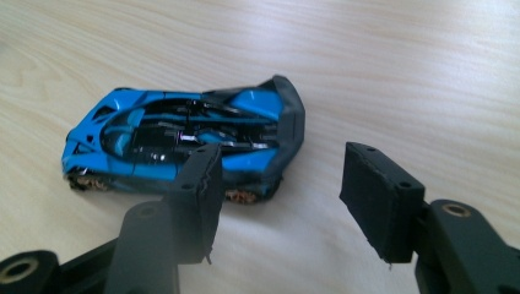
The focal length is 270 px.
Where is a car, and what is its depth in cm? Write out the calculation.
Position in the image: (133, 142)
Endpoints: (62, 156), (303, 135)
Apparent size = sqrt((303 - 62)^2 + (156 - 135)^2) = 242 px
Physical size ≈ 14.3 cm
Depth = focal length * physical size / apparent size = 270 * 14.3 / 242 = 16.0 cm
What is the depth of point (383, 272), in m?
0.12
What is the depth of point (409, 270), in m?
0.12
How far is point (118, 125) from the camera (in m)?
0.16
